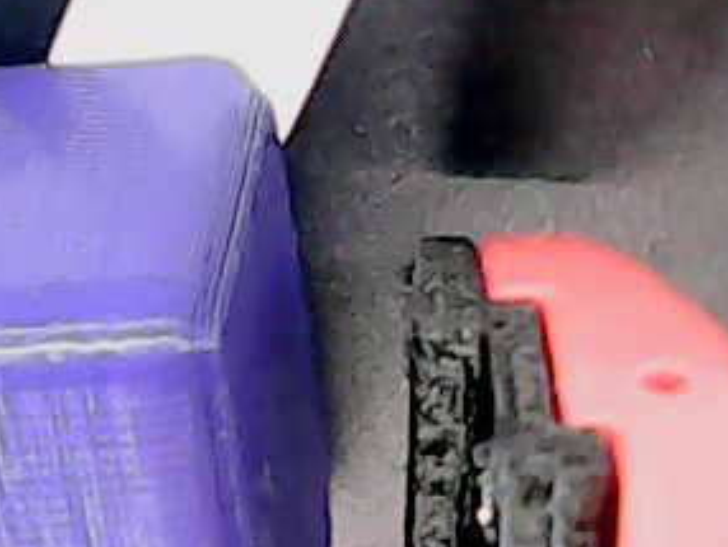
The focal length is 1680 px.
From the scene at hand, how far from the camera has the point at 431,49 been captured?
0.321 ft

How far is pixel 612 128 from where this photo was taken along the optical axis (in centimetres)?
9.9

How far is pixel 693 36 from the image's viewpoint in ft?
0.316

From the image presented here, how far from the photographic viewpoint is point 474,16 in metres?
0.097

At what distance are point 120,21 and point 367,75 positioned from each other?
15 millimetres

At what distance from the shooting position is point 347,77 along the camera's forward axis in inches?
3.89

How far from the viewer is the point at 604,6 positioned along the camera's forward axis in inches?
3.78

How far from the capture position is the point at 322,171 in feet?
0.332

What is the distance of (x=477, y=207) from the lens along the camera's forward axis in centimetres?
10.1

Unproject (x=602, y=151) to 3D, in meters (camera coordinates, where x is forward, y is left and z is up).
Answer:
(0.099, -0.014, 0.007)

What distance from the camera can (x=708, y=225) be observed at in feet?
0.329

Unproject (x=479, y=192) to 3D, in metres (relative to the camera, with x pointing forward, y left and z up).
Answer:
(0.100, -0.007, 0.005)

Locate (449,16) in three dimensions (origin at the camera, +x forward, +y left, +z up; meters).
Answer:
(0.097, -0.005, 0.015)
